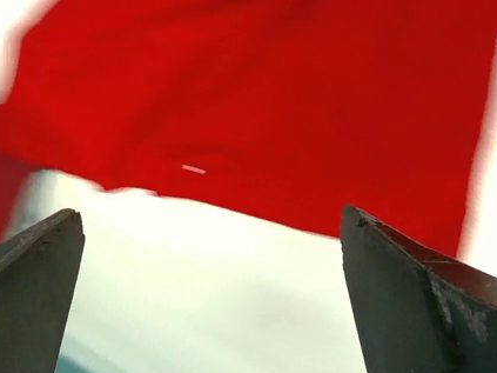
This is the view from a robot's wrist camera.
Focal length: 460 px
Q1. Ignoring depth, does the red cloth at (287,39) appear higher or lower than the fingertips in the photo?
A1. higher

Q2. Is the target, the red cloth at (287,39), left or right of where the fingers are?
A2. right

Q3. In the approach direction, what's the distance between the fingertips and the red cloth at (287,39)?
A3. approximately 0.180 metres

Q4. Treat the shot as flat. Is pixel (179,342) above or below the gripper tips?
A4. below

